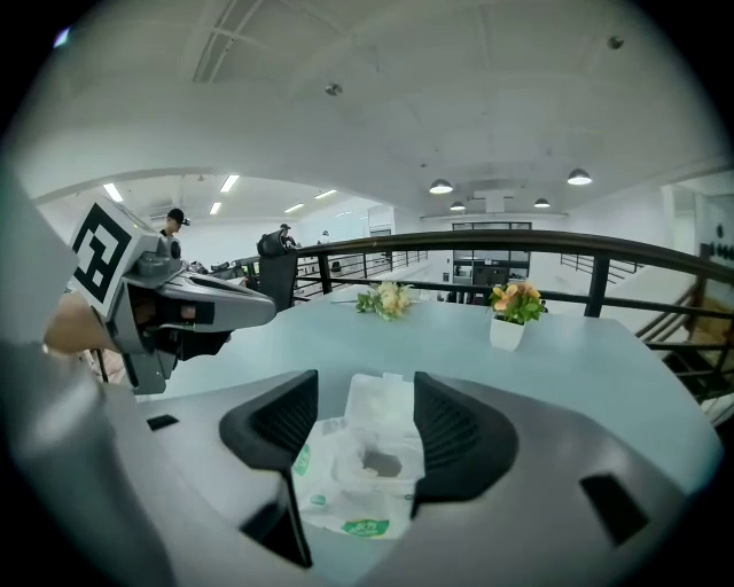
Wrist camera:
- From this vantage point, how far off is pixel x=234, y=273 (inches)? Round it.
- 101 inches
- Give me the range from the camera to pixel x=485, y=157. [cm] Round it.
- 329 centimetres
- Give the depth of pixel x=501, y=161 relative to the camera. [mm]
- 3253 millimetres
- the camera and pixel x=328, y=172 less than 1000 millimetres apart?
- no
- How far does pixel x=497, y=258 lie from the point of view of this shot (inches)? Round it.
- 238 inches
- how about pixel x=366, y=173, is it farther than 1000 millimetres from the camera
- yes
